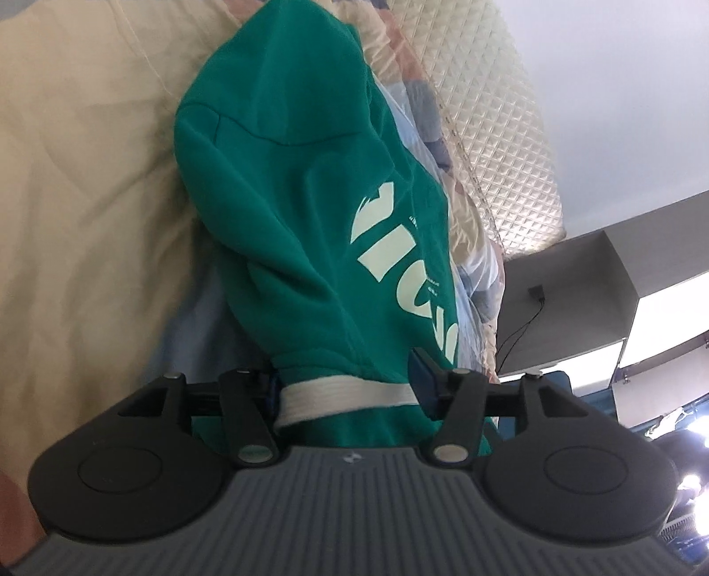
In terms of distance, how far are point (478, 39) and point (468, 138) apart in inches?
15.57

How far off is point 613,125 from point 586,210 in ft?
1.595

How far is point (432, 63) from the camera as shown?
94.4 cm

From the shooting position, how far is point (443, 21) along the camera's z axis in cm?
83.0

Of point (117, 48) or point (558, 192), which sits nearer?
point (117, 48)

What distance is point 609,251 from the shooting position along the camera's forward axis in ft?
4.259

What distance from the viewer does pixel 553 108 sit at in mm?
1081

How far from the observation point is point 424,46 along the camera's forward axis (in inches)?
35.52

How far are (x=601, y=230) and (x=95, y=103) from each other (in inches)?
75.78

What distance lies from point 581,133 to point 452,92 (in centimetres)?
67.4

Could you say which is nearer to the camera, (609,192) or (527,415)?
(527,415)

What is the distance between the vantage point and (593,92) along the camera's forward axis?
979 millimetres

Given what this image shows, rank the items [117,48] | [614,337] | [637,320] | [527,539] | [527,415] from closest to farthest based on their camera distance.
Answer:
[527,539] < [527,415] < [117,48] < [637,320] < [614,337]

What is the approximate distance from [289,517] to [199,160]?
0.480 ft

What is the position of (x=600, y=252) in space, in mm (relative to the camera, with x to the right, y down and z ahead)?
(1294, -143, 1409)

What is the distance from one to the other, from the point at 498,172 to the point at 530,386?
52.81 inches

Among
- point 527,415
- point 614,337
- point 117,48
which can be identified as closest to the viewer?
point 527,415

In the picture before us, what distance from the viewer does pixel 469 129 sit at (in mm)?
1107

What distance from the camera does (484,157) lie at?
1.184m

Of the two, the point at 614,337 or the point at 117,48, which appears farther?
the point at 614,337

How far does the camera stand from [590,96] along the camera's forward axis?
3.260ft

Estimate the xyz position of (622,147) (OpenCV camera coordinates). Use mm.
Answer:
(1277, -629, 1112)

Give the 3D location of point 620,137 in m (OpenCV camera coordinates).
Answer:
(1.243, -0.666, 1.077)
